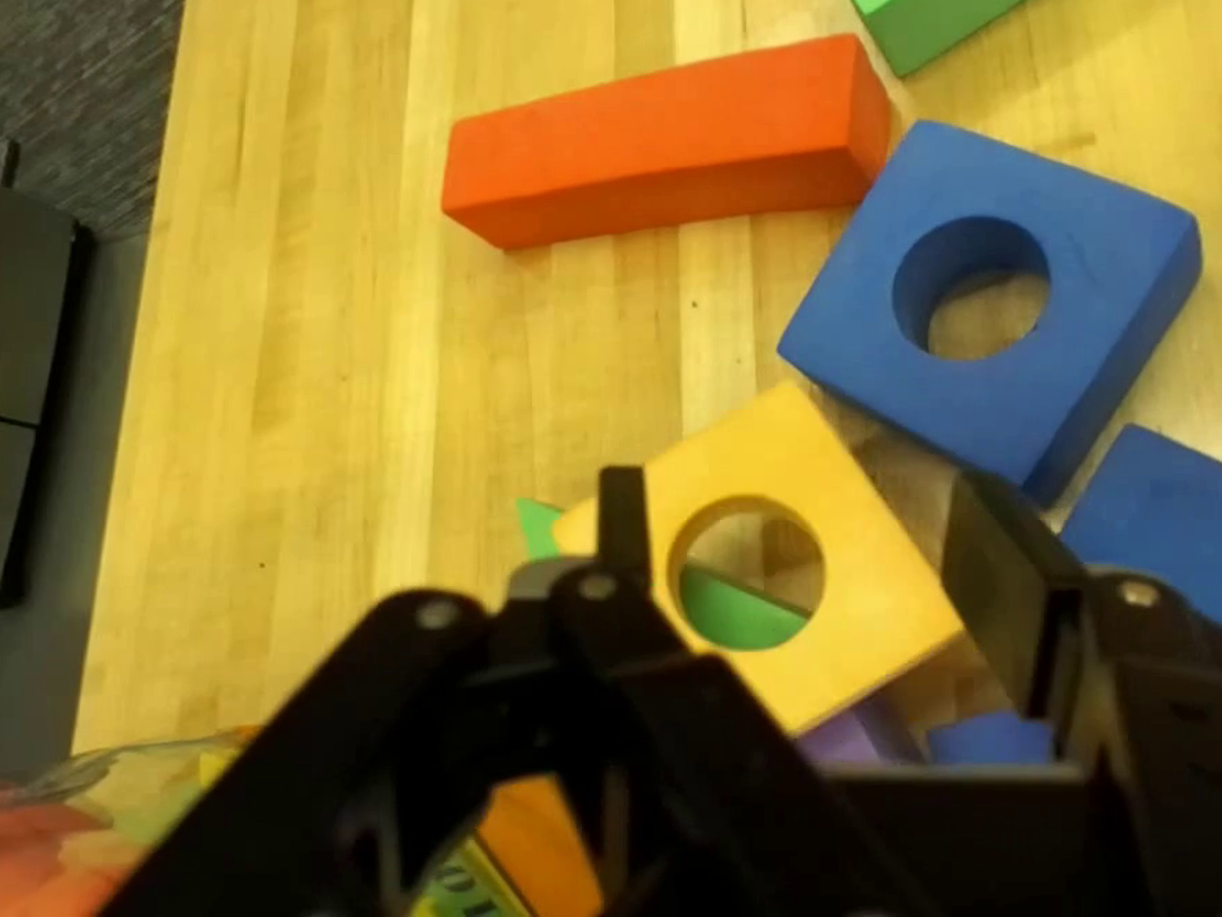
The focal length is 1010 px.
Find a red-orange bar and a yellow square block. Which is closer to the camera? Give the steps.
Red-orange bar: pixel (648, 146), depth ≈ 31.9 cm
Yellow square block: pixel (859, 550), depth ≈ 23.5 cm
Depths: 23.5 < 31.9
Closer: yellow square block
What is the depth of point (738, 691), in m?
0.10
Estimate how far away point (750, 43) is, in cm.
35.4
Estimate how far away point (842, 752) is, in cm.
24.6
